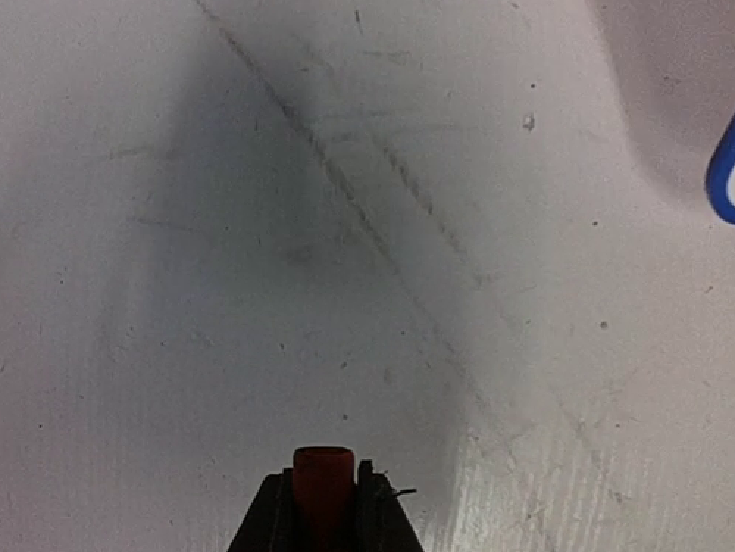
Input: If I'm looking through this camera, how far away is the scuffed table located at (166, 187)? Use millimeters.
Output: 138
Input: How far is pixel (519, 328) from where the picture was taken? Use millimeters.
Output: 140
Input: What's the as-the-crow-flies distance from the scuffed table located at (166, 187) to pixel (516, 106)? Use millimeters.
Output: 109
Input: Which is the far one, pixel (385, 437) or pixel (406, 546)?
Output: pixel (385, 437)
